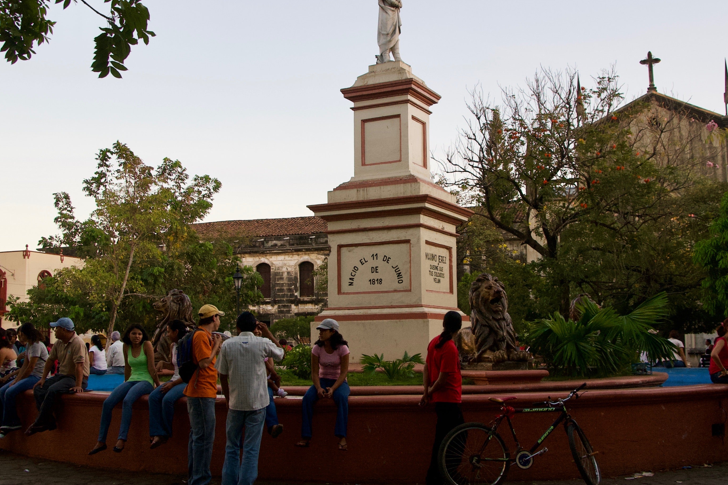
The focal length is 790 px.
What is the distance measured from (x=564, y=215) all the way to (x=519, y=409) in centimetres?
1582

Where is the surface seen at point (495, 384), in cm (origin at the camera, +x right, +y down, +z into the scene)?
(146, 158, 875)

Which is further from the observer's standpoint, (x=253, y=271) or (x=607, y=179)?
(x=253, y=271)

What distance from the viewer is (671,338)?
29131 mm

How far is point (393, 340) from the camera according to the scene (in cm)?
1137

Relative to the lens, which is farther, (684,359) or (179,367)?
(684,359)

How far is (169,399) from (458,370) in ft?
9.06

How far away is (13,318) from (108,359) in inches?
816

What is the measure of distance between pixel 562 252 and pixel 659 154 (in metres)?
5.98

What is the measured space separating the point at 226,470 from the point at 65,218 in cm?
2660

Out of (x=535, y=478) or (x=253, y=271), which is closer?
(x=535, y=478)

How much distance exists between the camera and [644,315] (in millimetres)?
9925

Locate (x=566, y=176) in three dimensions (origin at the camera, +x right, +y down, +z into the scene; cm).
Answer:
(559, -182, 2179)

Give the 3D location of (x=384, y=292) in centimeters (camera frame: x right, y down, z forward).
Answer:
(30, 74, 1173)

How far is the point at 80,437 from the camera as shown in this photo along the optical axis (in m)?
8.67

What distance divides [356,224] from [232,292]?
23.7 m

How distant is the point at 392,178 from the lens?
1212 centimetres

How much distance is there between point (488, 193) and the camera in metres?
21.6

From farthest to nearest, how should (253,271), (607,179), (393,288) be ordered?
1. (253,271)
2. (607,179)
3. (393,288)

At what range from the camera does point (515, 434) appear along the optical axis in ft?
23.3

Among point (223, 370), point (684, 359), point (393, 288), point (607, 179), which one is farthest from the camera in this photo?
point (607, 179)

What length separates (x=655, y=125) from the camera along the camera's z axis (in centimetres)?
2768

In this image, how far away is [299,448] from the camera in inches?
291
